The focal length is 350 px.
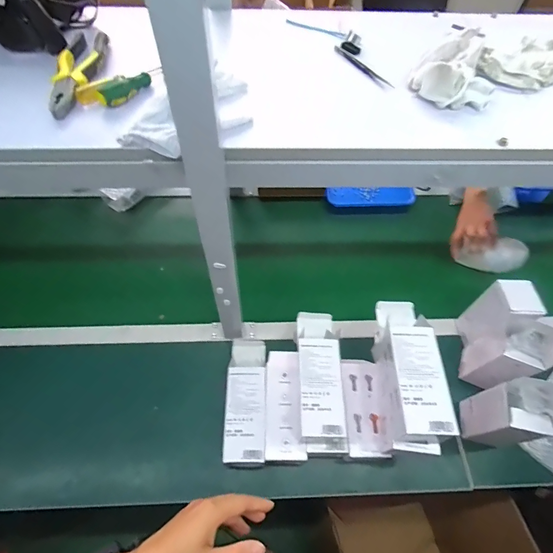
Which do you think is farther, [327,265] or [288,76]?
[327,265]

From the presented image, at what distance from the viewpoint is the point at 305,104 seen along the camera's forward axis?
1.581ft

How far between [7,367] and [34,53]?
2.004 feet

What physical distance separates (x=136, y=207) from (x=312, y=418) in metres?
0.725

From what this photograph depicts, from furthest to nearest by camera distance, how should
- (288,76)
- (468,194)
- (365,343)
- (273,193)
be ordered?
1. (273,193)
2. (468,194)
3. (365,343)
4. (288,76)

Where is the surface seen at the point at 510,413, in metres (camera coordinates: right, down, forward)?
(0.370, 0.217, 0.557)

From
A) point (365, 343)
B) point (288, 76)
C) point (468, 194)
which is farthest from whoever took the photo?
point (468, 194)

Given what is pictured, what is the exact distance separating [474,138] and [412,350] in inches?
12.24

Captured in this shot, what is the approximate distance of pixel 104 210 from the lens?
994 millimetres

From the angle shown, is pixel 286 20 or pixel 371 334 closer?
pixel 286 20

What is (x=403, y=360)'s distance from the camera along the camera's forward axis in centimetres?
54.5

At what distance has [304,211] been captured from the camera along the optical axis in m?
1.061

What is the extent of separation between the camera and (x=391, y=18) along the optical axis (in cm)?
60.6

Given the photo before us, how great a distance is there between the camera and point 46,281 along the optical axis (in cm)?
103.5

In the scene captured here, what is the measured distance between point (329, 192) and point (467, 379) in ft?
1.920

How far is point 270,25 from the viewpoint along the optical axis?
59.2 cm

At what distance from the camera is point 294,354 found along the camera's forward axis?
69.3 centimetres

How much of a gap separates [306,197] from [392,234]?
0.952ft

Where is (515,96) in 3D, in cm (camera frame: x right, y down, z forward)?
(32.7, -24.7, 48.1)

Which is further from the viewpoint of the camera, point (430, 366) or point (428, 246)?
point (428, 246)

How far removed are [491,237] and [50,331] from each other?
3.367 feet

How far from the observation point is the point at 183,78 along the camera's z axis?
0.292m

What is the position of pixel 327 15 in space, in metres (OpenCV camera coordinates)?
(0.086, -0.444, 0.598)
